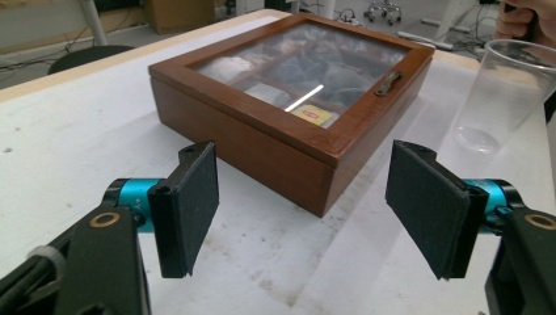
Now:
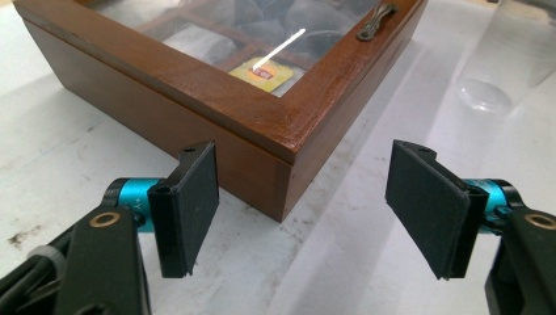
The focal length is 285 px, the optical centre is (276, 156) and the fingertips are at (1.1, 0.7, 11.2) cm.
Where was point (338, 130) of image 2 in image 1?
[362, 157]
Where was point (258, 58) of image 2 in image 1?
[307, 105]
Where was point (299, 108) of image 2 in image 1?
[338, 135]
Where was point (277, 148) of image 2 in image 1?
[326, 158]
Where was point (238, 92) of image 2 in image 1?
[299, 124]
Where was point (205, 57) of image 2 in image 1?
[272, 103]
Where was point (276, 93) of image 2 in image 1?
[323, 126]
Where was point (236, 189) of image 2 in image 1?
[290, 193]
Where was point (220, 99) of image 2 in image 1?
[288, 128]
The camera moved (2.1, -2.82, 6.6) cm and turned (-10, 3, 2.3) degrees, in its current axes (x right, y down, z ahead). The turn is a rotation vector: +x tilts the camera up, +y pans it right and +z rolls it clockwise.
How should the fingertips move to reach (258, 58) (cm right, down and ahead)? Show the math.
In image 1: (307, 105)
Lens distortion: small
With the camera's turn undone = (307, 105) rotated by (10, -3, -2.3) degrees = (290, 51)
Shift in x = 290 - 258 = 32 px
Pixels from centre = 290 - 276 = 14 px
Depth = (focal length × move right - pixels from centre × move ahead) / shift = (285 × 2.1 - 14 × 6.6) / 32 = (598.5 - 92.4) / 32 = 506.1 / 32 = 15.8 cm
Right of the camera = (x - centre x) × depth / focal length = (258 - 276) × 15.8 / 285 = -1.0 cm
Down from the camera = (y - centre y) × depth / focal length = (58 - 156) × 15.8 / 285 = -5.4 cm
Offset = (right, down, depth) - fingertips = (-1.0, -5.4, 15.8) - (1.1, 0.7, 11.2) = (-2.1, -6.1, 4.6) cm
Between the fingers? no
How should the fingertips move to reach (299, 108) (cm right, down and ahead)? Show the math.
In image 1: (338, 135)
Lens distortion: small
With the camera's turn undone = (338, 135) rotated by (10, -3, -2.3) degrees = (322, 82)
Shift in y = 82 - 108 = -26 px
Pixels from centre = 82 - 156 = -74 px
Depth = (focal length × move down - pixels from centre × move ahead) / shift = (285 × (-2.82) - (-74) × 6.6) / (-26) = (-803.7 - (-488.4)) / (-26) = -315.3 / (-26) = 12.1 cm
Right of the camera = (x - centre x) × depth / focal length = (299 - 276) × 12.1 / 285 = 1.0 cm
Down from the camera = (y - centre y) × depth / focal length = (108 - 156) × 12.1 / 285 = -2.0 cm
Offset = (right, down, depth) - fingertips = (1.0, -2.0, 12.1) - (1.1, 0.7, 11.2) = (-0.1, -2.7, 0.9) cm
Between the fingers? no
